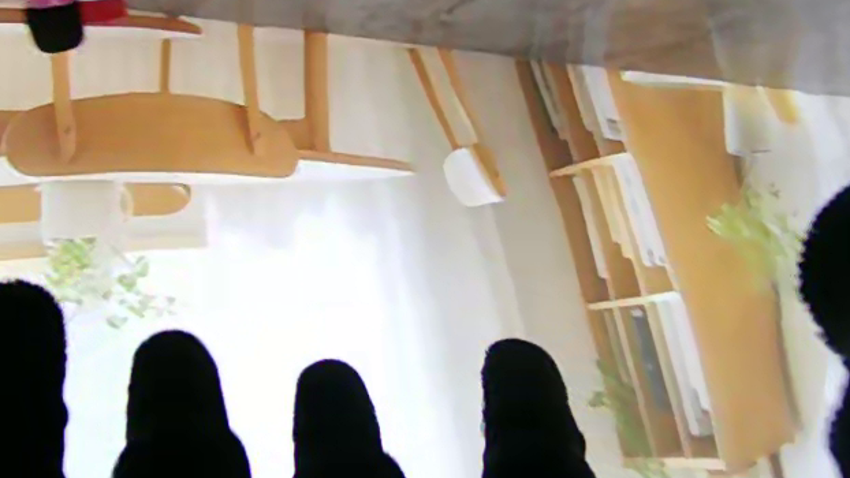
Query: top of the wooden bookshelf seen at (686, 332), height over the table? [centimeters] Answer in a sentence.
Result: It reaches 33.3 centimetres.
